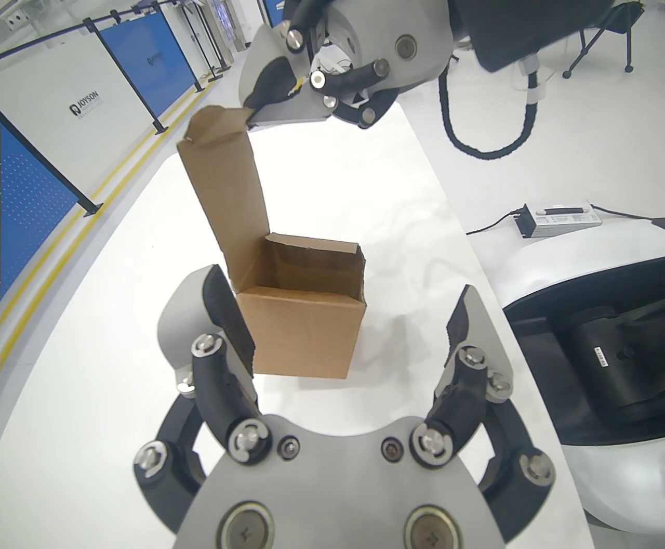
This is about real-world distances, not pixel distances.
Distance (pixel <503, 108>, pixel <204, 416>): 91.6 inches
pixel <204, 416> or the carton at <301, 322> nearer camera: Pixel <204, 416>
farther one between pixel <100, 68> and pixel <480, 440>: Pixel <100, 68>
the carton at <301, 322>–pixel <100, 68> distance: 138.7 inches
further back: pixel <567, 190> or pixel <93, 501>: Pixel <567, 190>
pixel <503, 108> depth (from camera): 65.5 inches
